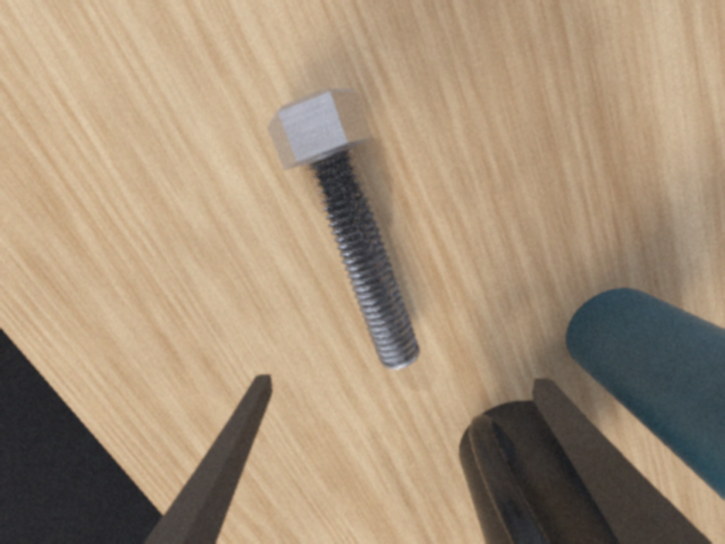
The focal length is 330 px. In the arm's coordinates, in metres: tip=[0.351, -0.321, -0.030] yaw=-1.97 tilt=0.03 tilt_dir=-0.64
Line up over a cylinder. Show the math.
Cylinder: at (659, 371)
Spot straight below the gripper: (392, 325)
Error right in the picture ~ 0.090 m
Error up in the picture ~ -0.003 m
Picture right, in the arm's axes = (cos(yaw), sin(yaw)) = (cos(-1.97), sin(-1.97)) = (-0.389, -0.921)
Picture up, in the arm's axes = (-sin(yaw), cos(yaw)) = (0.921, -0.389)
Move = error right * picture right + error up * picture up = 0.090 * (-0.389, -0.921) + (-0.003) * (0.921, -0.389) = (-0.038, -0.082) m
Target = tip + move = (0.351, -0.321) + (-0.038, -0.082) = (0.313, -0.403) m
Length of the move = sqrt((-0.038)**2 + (-0.082)**2) = 0.090 m
Lined up to begin with (within 0.02 m)? 0.090 >= 0.02, so no
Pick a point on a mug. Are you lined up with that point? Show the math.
Mug: at (535, 478)
Spot straight below the gripper: (392, 325)
Error right in the picture ~ 0.059 m
Error up in the picture ~ -0.059 m
Picture right, in the arm's axes = (cos(yaw), sin(yaw)) = (cos(-1.97), sin(-1.97)) = (-0.389, -0.921)
Picture up, in the arm's axes = (-sin(yaw), cos(yaw)) = (0.921, -0.389)
Move = error right * picture right + error up * picture up = 0.059 * (-0.389, -0.921) + (-0.059) * (0.921, -0.389) = (-0.077, -0.031) m
Target = tip + move = (0.351, -0.321) + (-0.077, -0.031) = (0.274, -0.352) m
Length of the move = sqrt((-0.077)**2 + (-0.031)**2) = 0.083 m
Lined up (within 0.02 m)? 0.083 >= 0.02, so no
